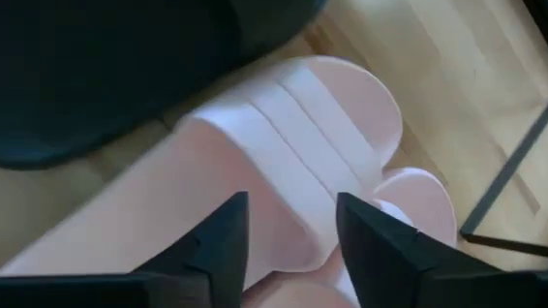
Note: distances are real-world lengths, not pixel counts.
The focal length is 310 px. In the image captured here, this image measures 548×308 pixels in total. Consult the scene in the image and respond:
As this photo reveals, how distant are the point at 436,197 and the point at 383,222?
0.543 ft

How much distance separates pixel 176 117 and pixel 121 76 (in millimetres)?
41

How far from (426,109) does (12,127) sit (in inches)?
10.73

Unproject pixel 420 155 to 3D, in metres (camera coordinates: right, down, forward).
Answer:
(0.119, 0.001, 0.255)

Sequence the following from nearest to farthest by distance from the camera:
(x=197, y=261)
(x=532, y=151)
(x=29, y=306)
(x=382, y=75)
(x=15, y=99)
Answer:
(x=29, y=306)
(x=197, y=261)
(x=15, y=99)
(x=382, y=75)
(x=532, y=151)

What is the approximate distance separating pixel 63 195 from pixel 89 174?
0.051ft

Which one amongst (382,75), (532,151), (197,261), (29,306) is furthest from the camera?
(532,151)

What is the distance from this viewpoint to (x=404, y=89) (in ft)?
0.834

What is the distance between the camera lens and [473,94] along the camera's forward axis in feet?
0.934

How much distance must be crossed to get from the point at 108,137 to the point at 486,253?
309mm

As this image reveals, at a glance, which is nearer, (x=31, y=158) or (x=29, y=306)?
(x=29, y=306)

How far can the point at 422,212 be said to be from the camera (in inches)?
8.73

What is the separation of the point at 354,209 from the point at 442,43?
249 millimetres

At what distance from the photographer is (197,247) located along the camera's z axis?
0.216 ft

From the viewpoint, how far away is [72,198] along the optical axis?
0.526 feet

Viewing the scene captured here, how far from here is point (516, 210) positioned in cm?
29.3

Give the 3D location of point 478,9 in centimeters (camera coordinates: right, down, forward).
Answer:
(19.4, -13.7, 29.7)

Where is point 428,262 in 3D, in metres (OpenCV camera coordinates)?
(0.031, 0.022, 0.063)

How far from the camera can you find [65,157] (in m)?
0.139

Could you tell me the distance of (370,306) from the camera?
82mm

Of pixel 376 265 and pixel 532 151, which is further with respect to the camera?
pixel 532 151

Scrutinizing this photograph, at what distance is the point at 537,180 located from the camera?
12.12 inches

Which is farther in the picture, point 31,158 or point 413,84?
point 413,84
